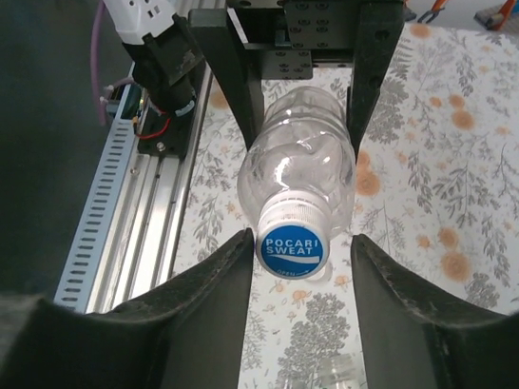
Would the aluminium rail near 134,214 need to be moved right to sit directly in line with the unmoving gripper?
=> Yes.
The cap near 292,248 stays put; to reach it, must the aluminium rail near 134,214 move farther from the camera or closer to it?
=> Closer.
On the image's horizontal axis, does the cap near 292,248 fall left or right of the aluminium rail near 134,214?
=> Right.
